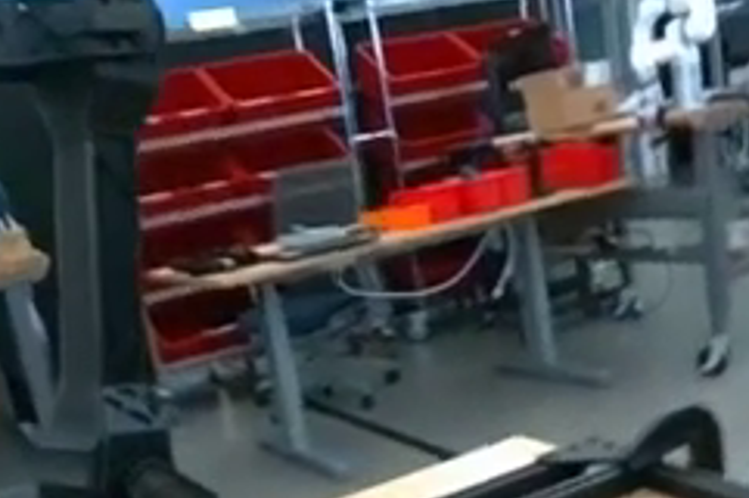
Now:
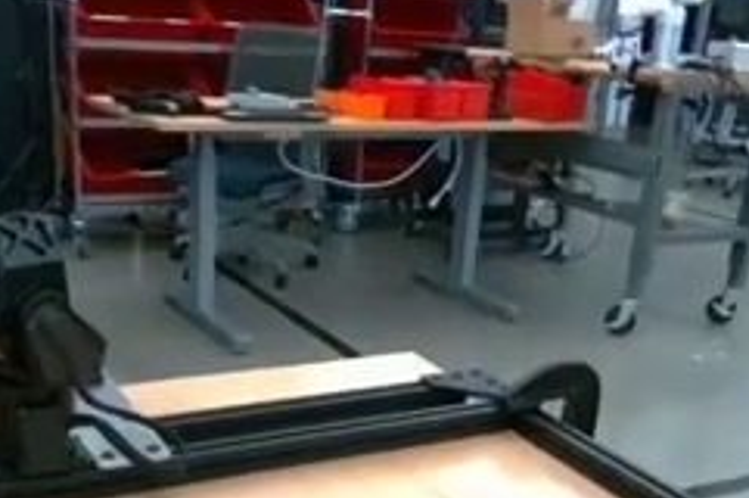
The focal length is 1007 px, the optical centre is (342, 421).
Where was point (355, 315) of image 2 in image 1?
[448, 418]
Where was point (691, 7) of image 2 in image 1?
[702, 45]
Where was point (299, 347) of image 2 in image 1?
[402, 461]
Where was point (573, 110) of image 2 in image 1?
[612, 170]
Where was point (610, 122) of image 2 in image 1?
[651, 173]
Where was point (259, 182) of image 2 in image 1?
[325, 314]
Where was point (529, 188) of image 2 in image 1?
[587, 254]
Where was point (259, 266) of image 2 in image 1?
[344, 393]
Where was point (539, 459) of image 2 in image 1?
out of view
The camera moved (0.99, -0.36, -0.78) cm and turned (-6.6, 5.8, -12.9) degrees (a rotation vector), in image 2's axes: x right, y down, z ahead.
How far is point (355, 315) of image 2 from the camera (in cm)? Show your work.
In image 1: (448, 418)
Lens distortion: small
Without the rotation = (448, 418) rotated by (6.6, -5.8, 12.9) degrees = (358, 315)
Shift in x = 358 - 355 = 3 px, too small to triangulate
Depth: about 355.5 cm
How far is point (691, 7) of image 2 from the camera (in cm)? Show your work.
In image 1: (702, 45)
Lens distortion: small
Without the rotation = (702, 45) rotated by (6.6, -5.8, 12.9) degrees = (693, 5)
Shift in x = 693 - 691 = 2 px, too small to triangulate
Depth: about 327.1 cm
